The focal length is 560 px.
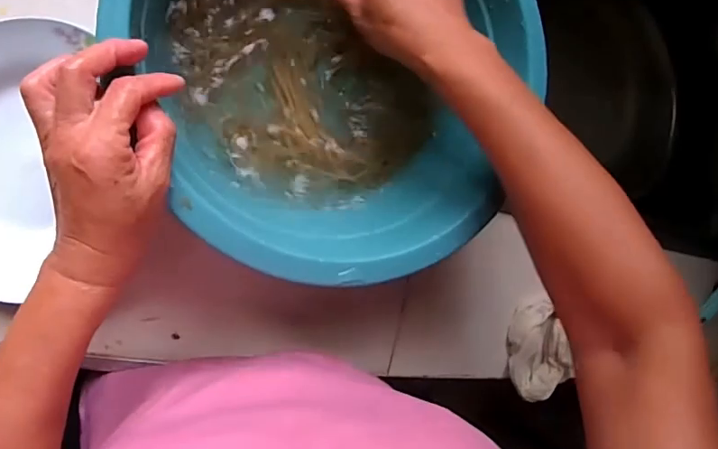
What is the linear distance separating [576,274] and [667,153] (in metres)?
0.623

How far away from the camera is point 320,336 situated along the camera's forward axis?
0.494 meters

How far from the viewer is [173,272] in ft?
1.372

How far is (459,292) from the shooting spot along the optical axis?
1.725 feet

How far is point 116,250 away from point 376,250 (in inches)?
6.37

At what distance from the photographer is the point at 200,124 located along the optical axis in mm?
383

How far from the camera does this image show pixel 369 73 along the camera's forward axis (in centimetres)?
43.4

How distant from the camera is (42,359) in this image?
250 millimetres

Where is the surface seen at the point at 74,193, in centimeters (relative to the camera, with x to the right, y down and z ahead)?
(-13.6, -1.6, 24.3)

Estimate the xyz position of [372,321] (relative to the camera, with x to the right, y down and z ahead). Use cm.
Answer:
(1.3, 8.7, 50.1)

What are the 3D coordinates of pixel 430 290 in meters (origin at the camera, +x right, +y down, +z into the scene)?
(0.067, 0.060, 0.515)

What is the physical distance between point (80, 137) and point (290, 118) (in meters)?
0.189

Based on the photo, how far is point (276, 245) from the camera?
1.057 ft

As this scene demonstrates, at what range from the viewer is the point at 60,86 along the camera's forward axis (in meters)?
0.237

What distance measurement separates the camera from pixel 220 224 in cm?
30.6
